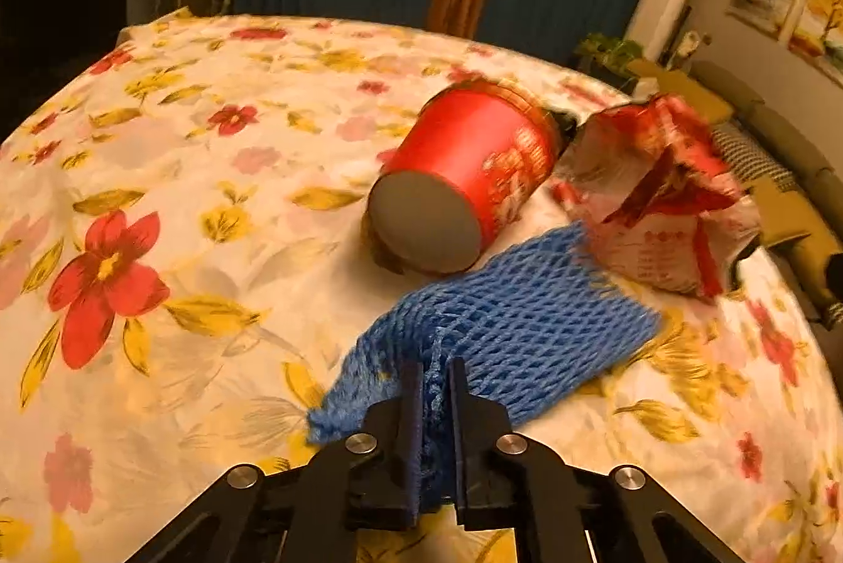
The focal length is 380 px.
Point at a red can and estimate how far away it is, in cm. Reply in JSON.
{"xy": [473, 178], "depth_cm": 13.9}
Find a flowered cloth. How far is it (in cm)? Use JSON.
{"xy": [127, 178], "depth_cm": 16.0}
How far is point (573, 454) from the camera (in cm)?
12.8
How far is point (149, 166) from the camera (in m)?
0.171
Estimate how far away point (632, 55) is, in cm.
106.0
